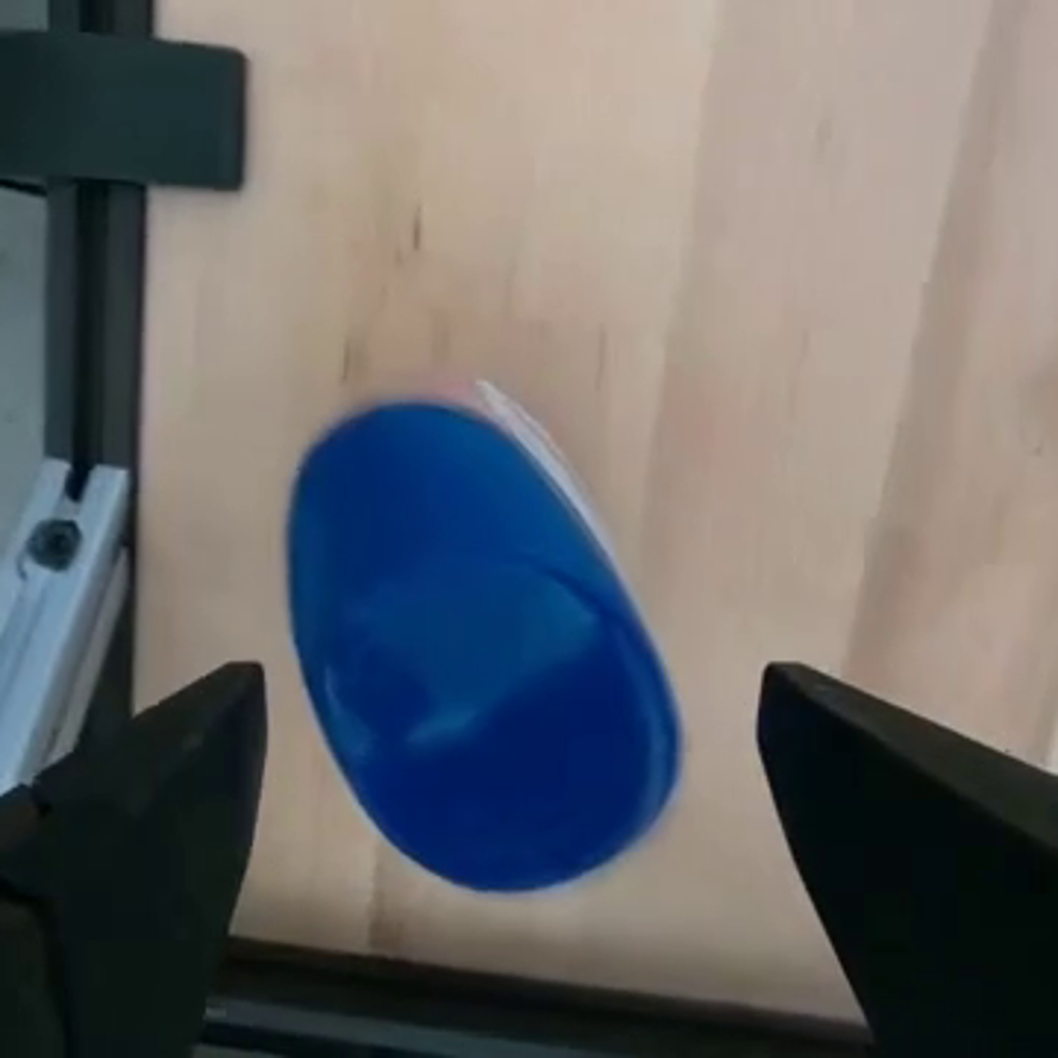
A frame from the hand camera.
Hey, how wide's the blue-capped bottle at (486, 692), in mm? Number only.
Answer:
39
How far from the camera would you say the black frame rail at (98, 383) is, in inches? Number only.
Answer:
8
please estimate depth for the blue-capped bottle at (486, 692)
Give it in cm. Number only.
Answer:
11
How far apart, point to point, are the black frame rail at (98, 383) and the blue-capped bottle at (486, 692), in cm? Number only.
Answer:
12
